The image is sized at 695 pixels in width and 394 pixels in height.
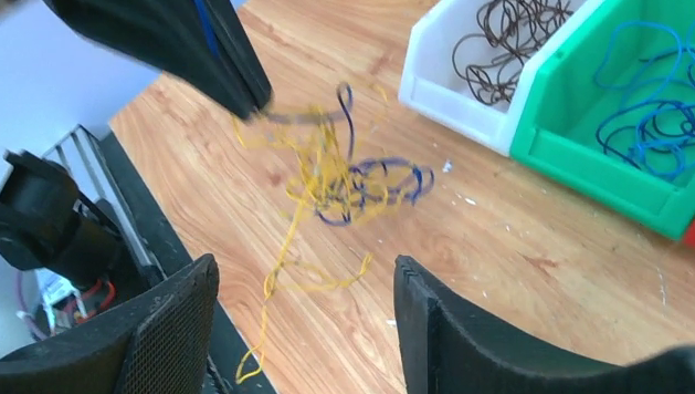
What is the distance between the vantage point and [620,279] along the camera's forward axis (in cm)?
31.0

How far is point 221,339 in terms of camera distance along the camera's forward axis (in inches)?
15.98

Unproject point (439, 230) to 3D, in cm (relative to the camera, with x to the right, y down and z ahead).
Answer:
(7.2, 2.7, 38.0)

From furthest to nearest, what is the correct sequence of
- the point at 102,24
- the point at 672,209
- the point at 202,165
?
1. the point at 202,165
2. the point at 672,209
3. the point at 102,24

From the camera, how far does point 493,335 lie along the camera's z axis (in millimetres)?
85

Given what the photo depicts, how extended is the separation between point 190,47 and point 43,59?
2.078ft

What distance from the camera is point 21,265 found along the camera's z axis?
41.9cm

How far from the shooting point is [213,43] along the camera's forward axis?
154 millimetres

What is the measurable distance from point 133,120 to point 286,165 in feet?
1.01

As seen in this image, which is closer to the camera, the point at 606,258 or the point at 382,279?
the point at 606,258

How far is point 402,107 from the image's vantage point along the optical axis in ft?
1.55

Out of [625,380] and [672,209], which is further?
[672,209]

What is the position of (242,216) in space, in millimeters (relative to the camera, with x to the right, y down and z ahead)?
(-106, 20, 473)

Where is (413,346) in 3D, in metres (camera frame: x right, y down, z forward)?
(0.016, 0.035, 0.113)

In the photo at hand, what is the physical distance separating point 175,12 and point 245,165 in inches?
14.71

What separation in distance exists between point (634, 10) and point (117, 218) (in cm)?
54.2

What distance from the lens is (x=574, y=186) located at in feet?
1.07

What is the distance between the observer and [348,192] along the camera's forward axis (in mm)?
435

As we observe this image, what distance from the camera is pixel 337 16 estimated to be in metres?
0.60

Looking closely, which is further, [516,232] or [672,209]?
[516,232]

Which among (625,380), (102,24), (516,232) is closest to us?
(625,380)

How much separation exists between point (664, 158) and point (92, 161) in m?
0.65

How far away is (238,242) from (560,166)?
28.9cm
